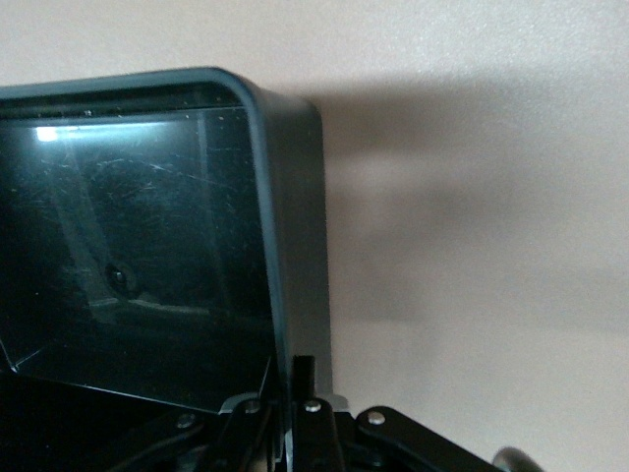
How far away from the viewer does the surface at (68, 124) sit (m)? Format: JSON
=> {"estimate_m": 0.24}
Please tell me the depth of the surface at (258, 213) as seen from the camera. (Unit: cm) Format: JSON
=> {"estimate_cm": 22}
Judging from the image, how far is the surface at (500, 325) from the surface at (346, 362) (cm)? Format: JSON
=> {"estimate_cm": 10}
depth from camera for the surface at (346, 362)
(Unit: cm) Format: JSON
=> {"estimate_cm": 25}
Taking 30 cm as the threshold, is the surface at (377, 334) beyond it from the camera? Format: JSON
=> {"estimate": false}
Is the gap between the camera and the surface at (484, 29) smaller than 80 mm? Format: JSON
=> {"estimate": false}
